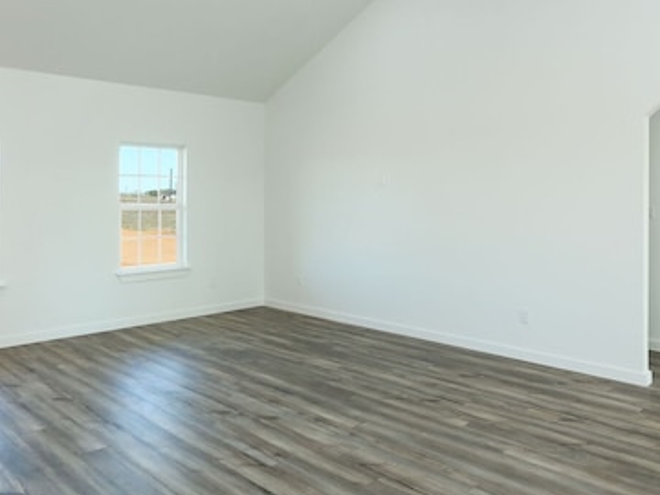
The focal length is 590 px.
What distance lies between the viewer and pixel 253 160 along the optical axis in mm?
7641

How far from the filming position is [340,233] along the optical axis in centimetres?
684

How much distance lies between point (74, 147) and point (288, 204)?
2689 millimetres

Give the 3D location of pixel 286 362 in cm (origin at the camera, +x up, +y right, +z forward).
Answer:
(-99, -39, 523)

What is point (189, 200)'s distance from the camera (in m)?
6.99

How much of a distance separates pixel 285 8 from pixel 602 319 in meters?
4.16

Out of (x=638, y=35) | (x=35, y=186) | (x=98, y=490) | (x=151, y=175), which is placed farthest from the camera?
(x=151, y=175)

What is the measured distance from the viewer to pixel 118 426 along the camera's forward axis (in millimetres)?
3697

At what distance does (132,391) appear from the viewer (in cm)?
435

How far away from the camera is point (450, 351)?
18.6 feet

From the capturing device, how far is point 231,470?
316 centimetres

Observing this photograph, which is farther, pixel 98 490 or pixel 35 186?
pixel 35 186

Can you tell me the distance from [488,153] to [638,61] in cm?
140

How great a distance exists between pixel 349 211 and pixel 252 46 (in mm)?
2158

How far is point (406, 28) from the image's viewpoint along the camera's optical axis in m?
6.01

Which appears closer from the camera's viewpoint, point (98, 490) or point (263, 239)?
point (98, 490)

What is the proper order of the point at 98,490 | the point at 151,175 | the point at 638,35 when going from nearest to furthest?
the point at 98,490 → the point at 638,35 → the point at 151,175

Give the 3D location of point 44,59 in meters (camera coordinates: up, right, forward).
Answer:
(1.81, -2.76, 5.36)

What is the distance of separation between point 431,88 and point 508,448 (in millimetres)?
3582

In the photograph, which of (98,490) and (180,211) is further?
(180,211)

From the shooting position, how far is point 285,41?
6.45 m

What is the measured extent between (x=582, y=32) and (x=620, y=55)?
1.28 feet

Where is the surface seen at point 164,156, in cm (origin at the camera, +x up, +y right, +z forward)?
(109, -199, 685)
